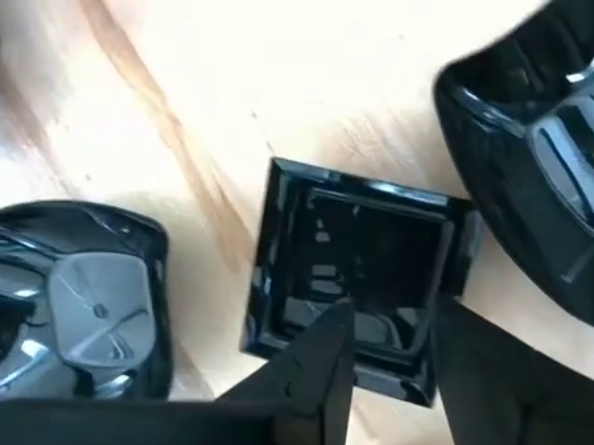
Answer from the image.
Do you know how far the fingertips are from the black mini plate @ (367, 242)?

22 millimetres

